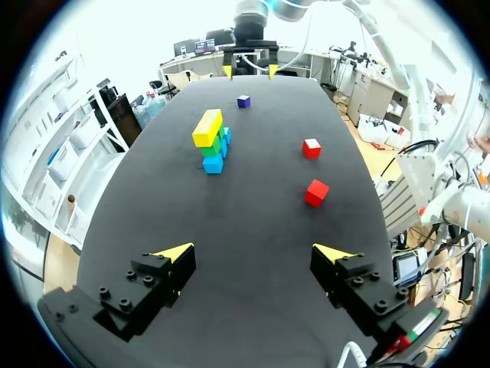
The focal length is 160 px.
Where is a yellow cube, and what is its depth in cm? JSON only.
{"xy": [207, 129], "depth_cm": 26.1}
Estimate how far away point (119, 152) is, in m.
1.440
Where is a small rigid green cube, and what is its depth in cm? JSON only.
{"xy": [211, 151], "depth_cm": 29.0}
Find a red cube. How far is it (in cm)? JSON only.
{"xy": [317, 191], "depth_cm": 25.1}
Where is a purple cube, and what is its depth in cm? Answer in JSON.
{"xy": [243, 100], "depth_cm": 45.1}
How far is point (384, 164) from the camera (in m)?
1.347
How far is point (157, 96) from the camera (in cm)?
165.0
